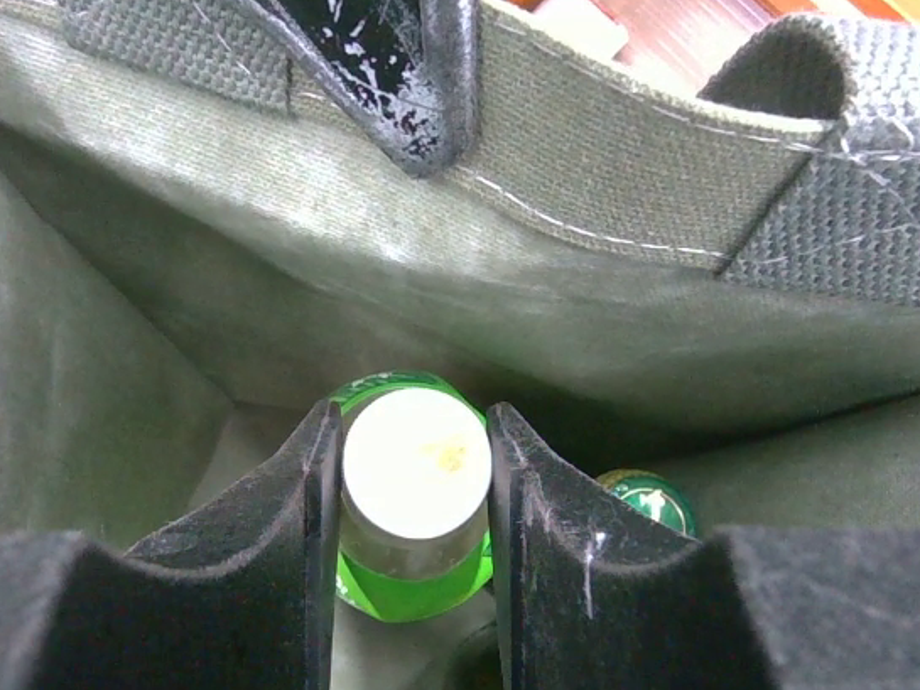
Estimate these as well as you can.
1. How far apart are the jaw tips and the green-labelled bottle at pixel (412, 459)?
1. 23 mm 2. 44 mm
1. 23 mm
